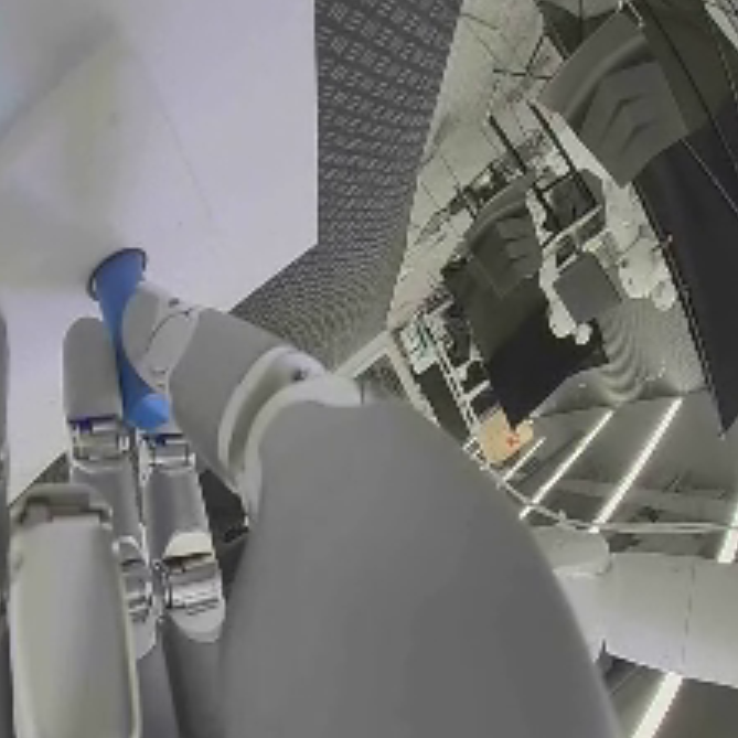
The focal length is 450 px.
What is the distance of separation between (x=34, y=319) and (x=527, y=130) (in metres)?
2.490

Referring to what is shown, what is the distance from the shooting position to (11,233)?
85 mm

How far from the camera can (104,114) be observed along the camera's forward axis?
0.276 ft

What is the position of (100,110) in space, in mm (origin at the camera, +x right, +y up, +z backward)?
(-56, 49, -83)

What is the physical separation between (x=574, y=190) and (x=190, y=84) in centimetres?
242.7

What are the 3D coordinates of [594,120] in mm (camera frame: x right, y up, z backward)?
(768, 677, -1383)

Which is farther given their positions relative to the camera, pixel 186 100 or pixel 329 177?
pixel 329 177

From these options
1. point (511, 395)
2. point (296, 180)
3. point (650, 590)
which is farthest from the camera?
point (511, 395)

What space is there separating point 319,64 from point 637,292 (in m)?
2.760

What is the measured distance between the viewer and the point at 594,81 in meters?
1.288

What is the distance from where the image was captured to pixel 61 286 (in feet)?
0.368

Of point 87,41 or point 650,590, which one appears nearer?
point 87,41

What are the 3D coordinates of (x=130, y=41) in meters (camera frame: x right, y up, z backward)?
(-0.045, 0.057, -0.077)

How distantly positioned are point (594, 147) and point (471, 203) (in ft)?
2.206

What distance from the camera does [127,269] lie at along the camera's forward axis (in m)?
0.118

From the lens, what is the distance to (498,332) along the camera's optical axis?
2539mm

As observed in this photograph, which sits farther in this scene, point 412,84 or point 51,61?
point 412,84

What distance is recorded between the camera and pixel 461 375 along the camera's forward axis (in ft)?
10.113

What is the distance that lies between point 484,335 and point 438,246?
0.497m

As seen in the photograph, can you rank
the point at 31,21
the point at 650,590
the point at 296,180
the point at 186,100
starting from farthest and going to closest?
1. the point at 650,590
2. the point at 296,180
3. the point at 186,100
4. the point at 31,21

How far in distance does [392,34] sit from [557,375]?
259.8cm

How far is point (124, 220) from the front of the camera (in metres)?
0.114

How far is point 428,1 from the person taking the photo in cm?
14.5
